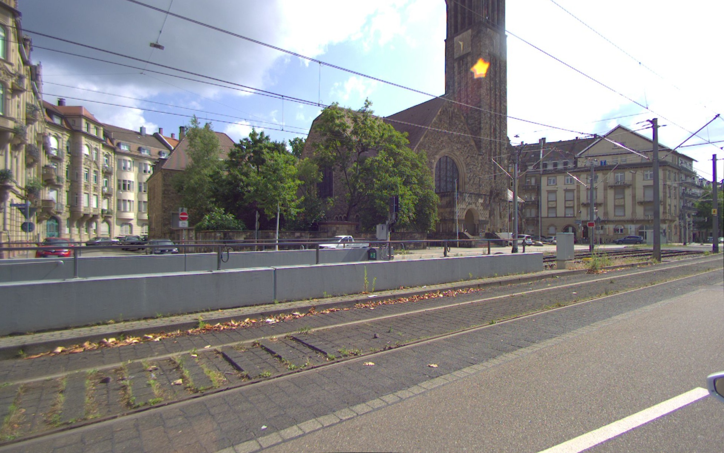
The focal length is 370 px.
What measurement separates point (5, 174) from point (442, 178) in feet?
146

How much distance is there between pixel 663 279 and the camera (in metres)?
10.9

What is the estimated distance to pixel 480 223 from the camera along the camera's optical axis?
5063 centimetres

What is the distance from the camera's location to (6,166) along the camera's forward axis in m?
25.0

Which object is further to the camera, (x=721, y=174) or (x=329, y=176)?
(x=329, y=176)

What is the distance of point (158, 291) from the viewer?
584 cm

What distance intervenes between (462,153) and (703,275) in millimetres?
43685

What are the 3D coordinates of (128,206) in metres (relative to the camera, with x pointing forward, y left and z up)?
(68.70, 43.70, 4.01)

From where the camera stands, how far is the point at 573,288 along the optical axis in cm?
943

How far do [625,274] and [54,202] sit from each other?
199 feet

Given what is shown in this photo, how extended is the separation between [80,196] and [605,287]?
224 feet

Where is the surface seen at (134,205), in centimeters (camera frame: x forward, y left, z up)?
(7000, 4336, 430)

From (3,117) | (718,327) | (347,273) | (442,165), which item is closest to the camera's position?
(718,327)

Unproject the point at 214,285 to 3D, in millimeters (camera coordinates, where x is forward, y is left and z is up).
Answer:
(6345, 2564, -916)

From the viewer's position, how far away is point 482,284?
33.1ft

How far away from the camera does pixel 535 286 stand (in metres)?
9.89

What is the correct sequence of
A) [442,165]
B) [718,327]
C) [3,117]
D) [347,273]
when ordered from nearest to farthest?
1. [718,327]
2. [347,273]
3. [3,117]
4. [442,165]

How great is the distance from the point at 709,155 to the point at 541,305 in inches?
1315

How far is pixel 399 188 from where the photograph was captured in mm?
31114

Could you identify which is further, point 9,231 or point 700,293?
point 9,231

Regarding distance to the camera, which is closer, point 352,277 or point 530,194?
point 352,277

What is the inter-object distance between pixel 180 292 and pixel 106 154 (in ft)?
243

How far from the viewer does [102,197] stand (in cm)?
6369
